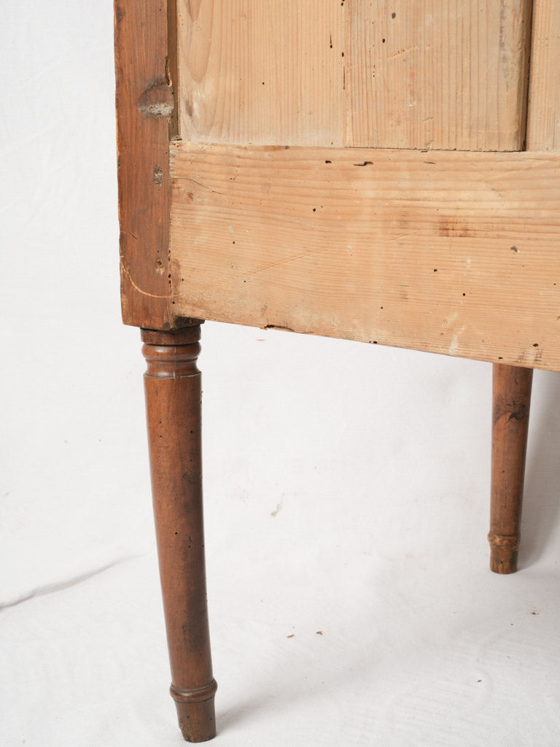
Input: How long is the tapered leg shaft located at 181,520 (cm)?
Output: 30.6 cm.
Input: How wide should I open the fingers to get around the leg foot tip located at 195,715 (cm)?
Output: 2.8 cm.
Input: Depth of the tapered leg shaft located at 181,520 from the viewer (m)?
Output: 1.076 m.
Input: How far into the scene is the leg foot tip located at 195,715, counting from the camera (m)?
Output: 1.116 m.
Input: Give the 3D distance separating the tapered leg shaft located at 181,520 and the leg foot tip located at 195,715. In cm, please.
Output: 16.1 cm.
